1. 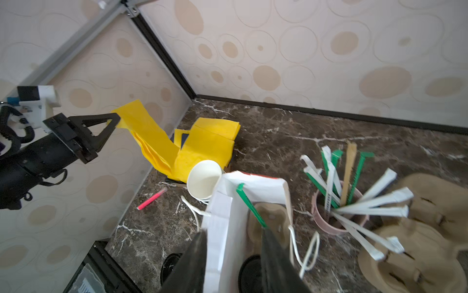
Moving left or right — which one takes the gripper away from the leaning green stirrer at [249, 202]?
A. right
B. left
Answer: B
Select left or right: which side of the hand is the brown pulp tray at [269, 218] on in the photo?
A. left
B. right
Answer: B
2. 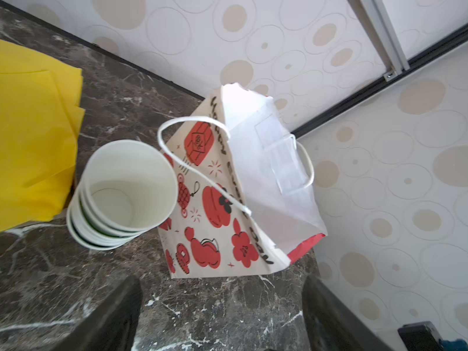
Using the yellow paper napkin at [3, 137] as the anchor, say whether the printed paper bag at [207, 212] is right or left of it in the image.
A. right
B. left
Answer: A
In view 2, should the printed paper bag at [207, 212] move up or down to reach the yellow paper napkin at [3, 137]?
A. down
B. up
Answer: B
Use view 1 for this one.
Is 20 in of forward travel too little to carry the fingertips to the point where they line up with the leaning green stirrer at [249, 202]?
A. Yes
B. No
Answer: B
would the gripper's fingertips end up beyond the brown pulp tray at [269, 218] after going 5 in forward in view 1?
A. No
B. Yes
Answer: A
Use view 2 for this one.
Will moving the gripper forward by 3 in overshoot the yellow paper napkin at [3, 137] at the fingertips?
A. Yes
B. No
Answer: B
